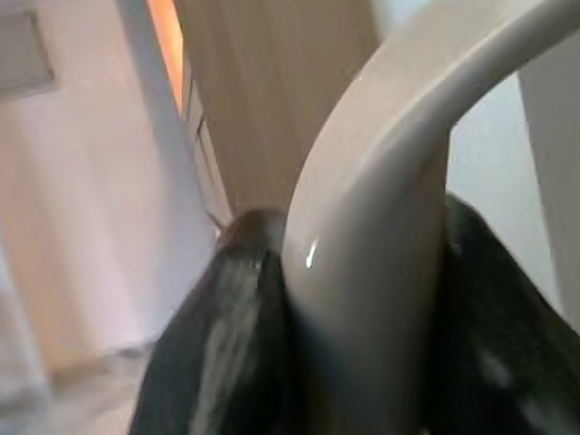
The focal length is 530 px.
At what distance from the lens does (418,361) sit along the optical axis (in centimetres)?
6.9

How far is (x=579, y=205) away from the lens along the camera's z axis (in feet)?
2.863

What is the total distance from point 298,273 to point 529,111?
2.925 ft

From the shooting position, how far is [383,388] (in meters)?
0.069

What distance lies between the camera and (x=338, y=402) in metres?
0.070

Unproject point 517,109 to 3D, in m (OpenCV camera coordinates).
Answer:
(0.372, -0.178, 0.867)

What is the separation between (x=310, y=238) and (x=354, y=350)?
0.016 metres

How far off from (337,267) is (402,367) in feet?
0.055

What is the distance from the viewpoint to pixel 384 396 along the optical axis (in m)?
0.069

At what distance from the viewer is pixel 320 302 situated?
0.065 meters

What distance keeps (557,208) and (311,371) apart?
0.909 metres

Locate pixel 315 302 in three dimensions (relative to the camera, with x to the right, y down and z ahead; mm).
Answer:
(3, 10, 65)

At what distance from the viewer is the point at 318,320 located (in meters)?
0.066

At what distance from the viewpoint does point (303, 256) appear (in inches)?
2.57

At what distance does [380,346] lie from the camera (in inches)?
2.61

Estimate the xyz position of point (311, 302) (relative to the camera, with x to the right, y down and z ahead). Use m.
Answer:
(0.003, 0.010, 0.066)
